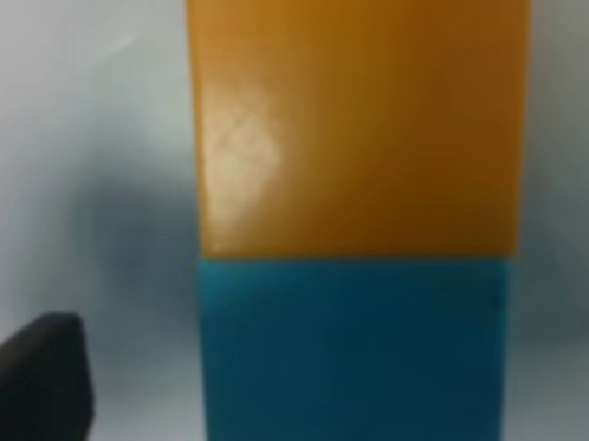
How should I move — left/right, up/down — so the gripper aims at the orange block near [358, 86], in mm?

1 mm right and 46 mm up.

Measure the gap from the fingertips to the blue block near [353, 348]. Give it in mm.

Close to 17 mm.

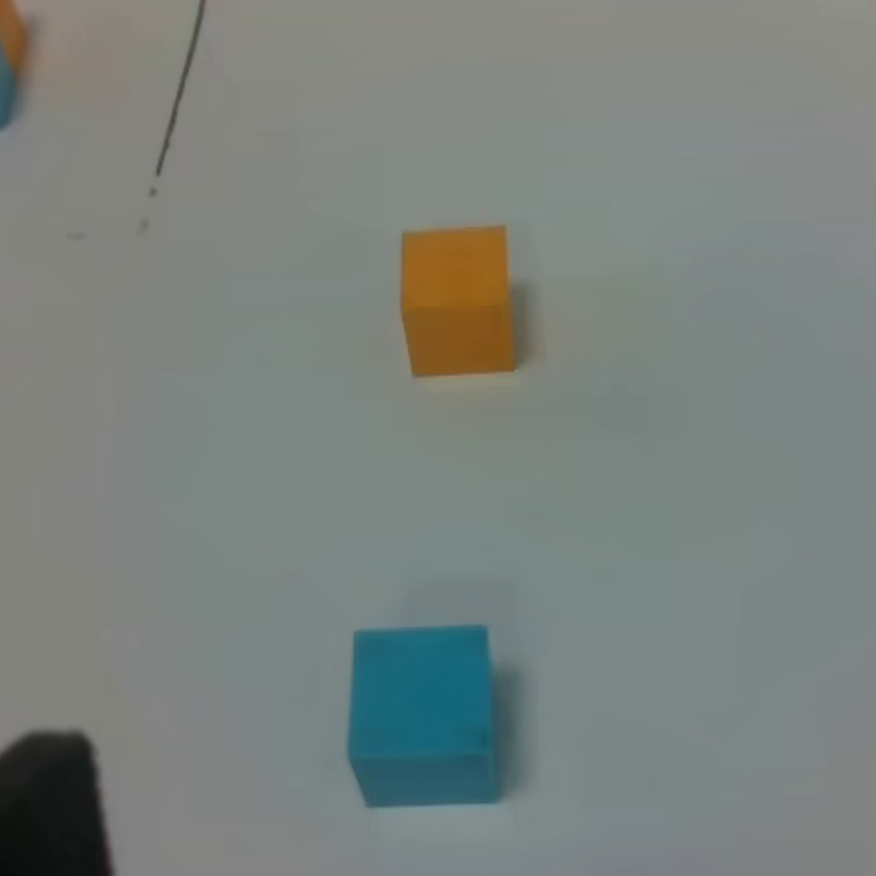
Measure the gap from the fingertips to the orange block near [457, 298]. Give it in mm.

Close to 301 mm.

